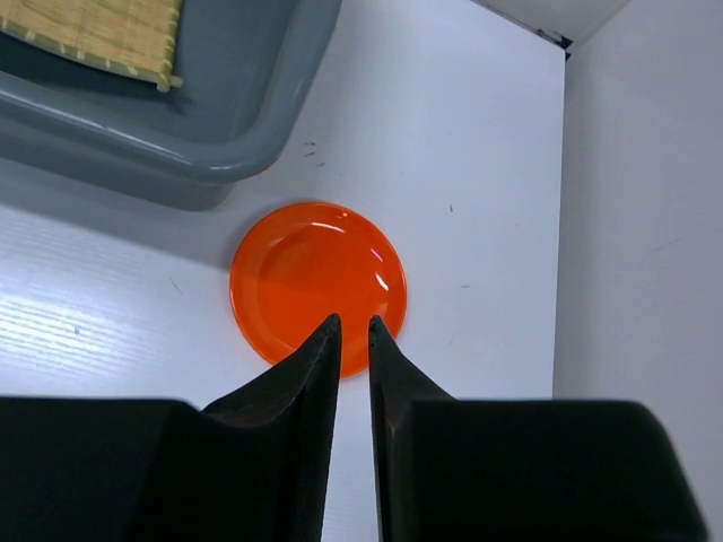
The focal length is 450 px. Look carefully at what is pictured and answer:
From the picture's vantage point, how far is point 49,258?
315mm

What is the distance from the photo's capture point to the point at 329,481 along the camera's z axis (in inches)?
13.52

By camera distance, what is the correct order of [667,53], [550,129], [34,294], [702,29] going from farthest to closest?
1. [550,129]
2. [667,53]
3. [702,29]
4. [34,294]

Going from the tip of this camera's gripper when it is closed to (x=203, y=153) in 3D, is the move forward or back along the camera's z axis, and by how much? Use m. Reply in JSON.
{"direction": "forward", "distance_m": 0.076}

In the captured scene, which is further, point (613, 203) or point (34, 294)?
point (613, 203)

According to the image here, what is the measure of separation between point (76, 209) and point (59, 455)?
1.190 feet

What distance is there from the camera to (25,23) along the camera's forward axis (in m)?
0.310

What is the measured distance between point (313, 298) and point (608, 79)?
452 millimetres

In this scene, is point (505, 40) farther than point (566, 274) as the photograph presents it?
Yes

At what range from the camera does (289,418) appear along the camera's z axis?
0.216 feet

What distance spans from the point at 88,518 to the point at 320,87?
454 mm

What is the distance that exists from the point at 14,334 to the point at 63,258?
0.060 meters

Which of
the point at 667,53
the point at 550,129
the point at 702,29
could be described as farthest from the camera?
the point at 550,129

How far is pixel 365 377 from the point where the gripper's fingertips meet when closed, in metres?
0.238

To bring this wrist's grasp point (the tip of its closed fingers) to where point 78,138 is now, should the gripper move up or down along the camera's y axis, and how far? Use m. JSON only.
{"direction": "up", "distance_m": 0.083}

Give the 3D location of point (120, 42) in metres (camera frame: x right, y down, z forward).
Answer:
(-0.205, -0.184, 0.358)

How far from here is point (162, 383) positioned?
12.60 inches

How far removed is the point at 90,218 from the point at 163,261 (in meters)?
0.061

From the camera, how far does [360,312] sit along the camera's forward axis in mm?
385

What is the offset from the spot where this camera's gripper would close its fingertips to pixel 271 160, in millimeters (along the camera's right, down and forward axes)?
(-48, -77, 91)

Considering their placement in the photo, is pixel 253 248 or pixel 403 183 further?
pixel 403 183

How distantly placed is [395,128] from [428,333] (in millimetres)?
212

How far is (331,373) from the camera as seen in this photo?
0.384 ft

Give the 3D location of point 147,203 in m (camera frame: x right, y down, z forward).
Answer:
(-0.177, -0.051, 0.349)

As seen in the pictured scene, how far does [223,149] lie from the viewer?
0.751ft

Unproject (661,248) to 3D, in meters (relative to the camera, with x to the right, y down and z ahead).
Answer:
(0.263, -0.017, 0.399)

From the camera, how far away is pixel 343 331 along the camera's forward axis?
14.78 inches
